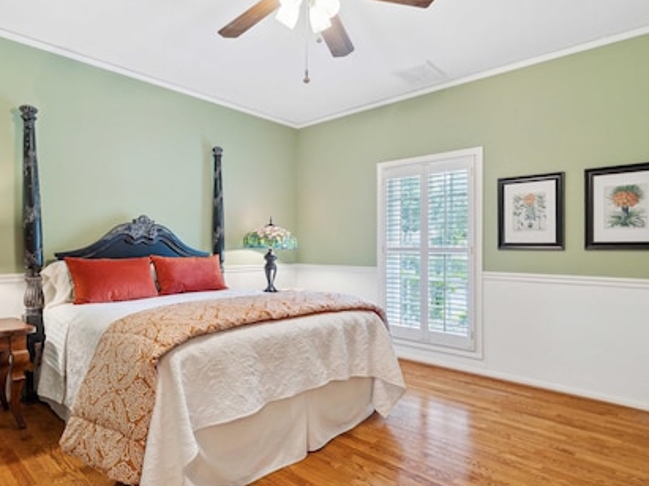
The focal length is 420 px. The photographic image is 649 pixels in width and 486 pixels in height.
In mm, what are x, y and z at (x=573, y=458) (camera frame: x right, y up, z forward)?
(1392, -1203, 2235)

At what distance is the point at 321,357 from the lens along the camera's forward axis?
2386 mm

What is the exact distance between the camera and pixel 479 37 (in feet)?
10.5

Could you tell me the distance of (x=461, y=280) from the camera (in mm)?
3879

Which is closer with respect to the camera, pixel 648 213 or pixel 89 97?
pixel 648 213

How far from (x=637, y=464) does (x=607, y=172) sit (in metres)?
2.03

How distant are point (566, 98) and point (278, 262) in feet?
11.1

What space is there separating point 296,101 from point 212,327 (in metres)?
3.25

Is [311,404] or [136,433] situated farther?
[311,404]

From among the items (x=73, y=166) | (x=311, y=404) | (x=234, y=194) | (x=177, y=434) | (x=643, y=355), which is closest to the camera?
(x=177, y=434)

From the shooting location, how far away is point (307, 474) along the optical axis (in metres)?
2.13

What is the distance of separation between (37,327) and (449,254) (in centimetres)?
340

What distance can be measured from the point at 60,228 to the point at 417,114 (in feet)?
11.1

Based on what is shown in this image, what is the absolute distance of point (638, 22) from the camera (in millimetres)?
2967

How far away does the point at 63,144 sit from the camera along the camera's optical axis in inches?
137

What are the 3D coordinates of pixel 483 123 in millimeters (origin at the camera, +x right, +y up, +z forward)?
(1449, 1068, 3805)

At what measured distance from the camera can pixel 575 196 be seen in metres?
3.31

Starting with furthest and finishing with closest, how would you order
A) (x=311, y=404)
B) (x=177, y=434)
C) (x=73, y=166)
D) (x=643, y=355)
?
(x=73, y=166) > (x=643, y=355) > (x=311, y=404) > (x=177, y=434)

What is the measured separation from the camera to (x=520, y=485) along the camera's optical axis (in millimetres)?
1988

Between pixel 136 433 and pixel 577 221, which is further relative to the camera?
pixel 577 221

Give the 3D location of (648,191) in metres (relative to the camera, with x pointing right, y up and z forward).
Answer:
(2.33, 0.36, 2.96)

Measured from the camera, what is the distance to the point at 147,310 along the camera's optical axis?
92.1 inches

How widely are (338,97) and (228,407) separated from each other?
348 centimetres
